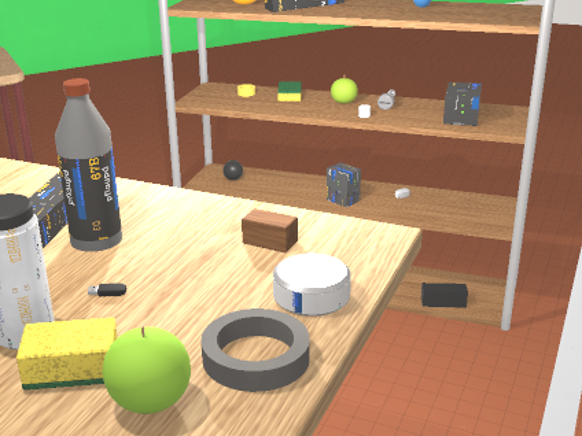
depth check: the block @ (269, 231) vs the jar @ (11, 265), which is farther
The block.
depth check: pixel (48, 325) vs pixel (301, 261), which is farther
Pixel (301, 261).
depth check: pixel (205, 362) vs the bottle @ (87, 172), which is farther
The bottle @ (87, 172).
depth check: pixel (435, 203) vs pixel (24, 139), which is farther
Pixel (24, 139).
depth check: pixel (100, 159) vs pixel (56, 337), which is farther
Pixel (100, 159).
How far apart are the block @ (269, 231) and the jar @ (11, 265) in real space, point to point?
Approx. 0.334m.
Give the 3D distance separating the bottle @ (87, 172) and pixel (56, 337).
Approx. 0.256m.
